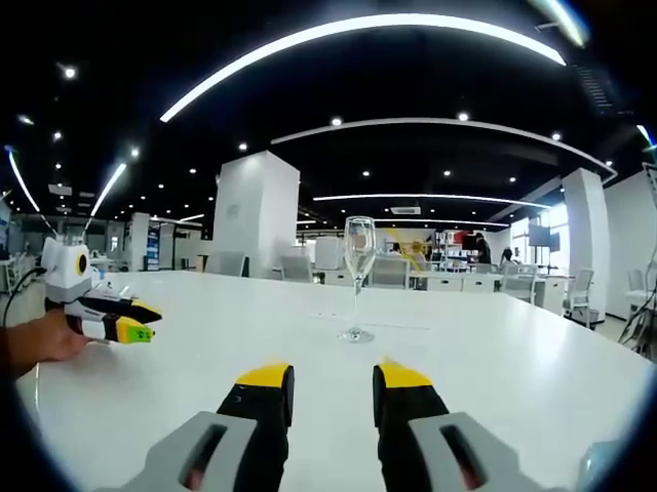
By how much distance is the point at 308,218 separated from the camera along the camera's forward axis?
509.5 cm

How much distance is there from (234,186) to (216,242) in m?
0.891

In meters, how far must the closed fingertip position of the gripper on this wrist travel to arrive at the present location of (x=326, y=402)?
0.118

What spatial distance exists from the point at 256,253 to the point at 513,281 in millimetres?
3368

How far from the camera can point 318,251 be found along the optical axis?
2691 mm

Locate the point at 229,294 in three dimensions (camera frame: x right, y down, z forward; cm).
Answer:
(-37.3, 12.2, 73.3)

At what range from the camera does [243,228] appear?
2848 millimetres

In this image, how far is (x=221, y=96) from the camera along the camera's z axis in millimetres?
1788

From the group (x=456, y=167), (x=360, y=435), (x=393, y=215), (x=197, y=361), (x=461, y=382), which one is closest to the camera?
(x=360, y=435)

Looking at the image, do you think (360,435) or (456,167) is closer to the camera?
(360,435)

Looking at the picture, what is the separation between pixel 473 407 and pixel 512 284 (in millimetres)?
2708

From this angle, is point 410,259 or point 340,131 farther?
point 340,131

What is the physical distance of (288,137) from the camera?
277.3cm

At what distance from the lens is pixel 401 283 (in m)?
2.244

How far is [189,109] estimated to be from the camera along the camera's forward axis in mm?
1834

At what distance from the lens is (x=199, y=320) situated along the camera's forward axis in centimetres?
41.9

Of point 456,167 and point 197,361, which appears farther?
point 456,167

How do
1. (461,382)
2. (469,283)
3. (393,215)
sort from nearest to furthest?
(461,382) < (469,283) < (393,215)

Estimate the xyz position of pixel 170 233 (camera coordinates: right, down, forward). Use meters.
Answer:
(-5.420, -0.965, 5.871)

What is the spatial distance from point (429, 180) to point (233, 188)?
153.83 inches

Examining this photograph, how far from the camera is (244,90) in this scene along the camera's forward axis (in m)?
1.771

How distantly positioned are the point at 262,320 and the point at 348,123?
8.994 feet

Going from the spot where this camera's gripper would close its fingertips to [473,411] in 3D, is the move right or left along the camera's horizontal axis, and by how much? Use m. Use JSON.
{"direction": "right", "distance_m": 0.137}

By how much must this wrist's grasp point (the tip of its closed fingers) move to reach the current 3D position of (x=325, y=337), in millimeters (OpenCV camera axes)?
(-21, 88, 263)

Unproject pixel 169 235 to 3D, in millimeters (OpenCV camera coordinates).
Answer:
(-5452, -895, 5855)

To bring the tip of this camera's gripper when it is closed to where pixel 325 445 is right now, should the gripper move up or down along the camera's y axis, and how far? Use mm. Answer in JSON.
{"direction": "down", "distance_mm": 97}

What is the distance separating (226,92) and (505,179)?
16.822 ft
